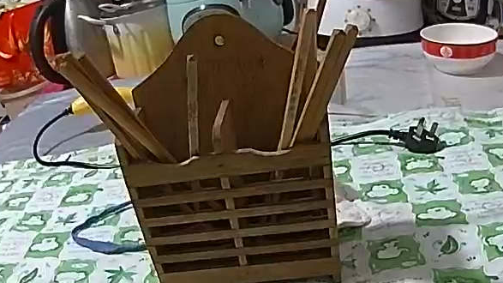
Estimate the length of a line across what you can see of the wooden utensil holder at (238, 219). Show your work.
True size ~ 14.1 cm
Opposite edges: (140, 226), (335, 201)
Size in pixels = sqrt((335 - 140)**2 + (226 - 201)**2) = 197 px
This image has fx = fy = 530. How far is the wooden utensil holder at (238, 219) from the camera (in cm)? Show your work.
Depth = focal length * true size / size in pixels = 530 * 14.1 / 197 = 37.9 cm
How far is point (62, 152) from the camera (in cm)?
66.2
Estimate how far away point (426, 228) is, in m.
0.435
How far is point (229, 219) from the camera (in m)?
0.374
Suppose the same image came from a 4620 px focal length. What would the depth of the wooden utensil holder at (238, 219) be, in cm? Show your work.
Depth = focal length * true size / size in pixels = 4620 * 14.1 / 197 = 330.7 cm
